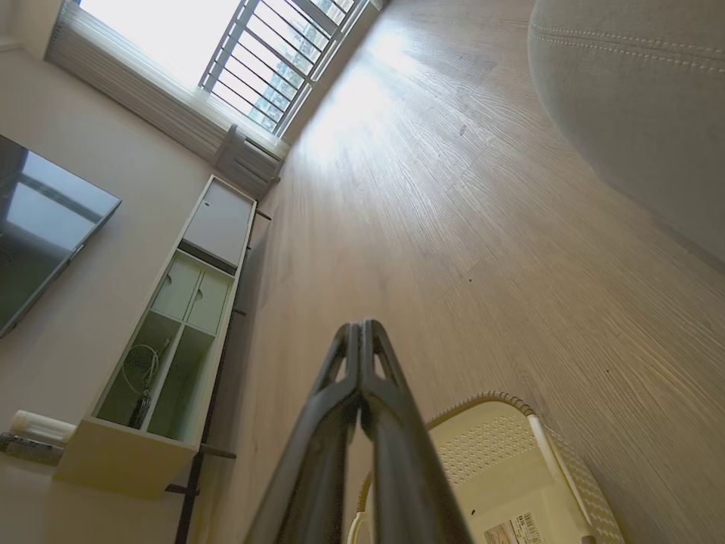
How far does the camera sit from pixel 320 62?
3.485 metres

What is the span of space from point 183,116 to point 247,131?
549mm

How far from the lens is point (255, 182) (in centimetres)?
353.7

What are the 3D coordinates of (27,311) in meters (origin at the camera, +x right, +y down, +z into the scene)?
(-1.427, 0.169, 1.536)

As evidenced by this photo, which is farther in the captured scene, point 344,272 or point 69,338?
point 69,338

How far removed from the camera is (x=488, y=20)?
1.295 metres

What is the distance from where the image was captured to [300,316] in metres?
1.483

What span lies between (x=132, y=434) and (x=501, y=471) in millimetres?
1113

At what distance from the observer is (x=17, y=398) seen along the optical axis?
1.324 metres

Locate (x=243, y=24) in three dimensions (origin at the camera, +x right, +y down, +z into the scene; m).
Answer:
(-1.069, -2.227, 3.293)

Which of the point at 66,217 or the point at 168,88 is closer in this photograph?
the point at 66,217

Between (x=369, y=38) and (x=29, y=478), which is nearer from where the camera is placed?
(x=29, y=478)

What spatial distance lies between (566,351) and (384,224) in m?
0.787

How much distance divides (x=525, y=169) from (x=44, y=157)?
2825 mm

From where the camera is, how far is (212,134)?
10.940ft

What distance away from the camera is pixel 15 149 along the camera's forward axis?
6.777 feet

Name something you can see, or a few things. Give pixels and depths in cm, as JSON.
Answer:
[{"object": "low cabinet", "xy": [177, 332], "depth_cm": 159.4}, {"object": "basket", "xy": [479, 446], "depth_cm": 46.6}]

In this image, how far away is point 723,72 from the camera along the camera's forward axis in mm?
185
